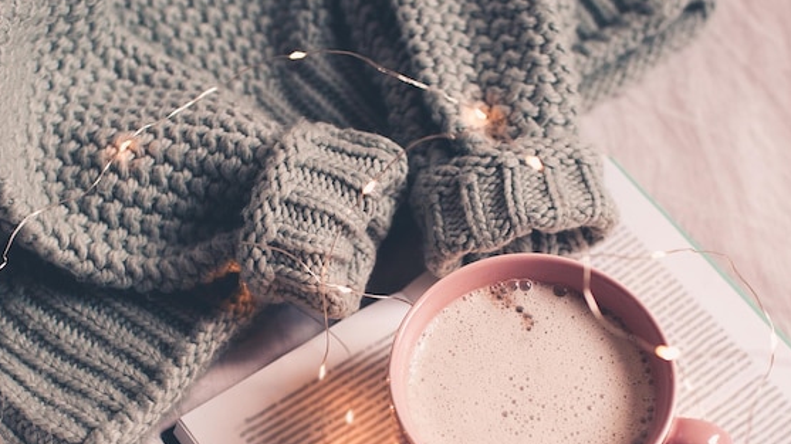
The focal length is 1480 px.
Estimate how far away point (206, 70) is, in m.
0.705
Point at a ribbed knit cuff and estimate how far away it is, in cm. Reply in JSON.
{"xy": [510, 202], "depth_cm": 64.8}
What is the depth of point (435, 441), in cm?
59.9
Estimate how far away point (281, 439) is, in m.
0.660
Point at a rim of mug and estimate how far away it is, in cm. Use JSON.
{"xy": [507, 275], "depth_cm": 62.8}
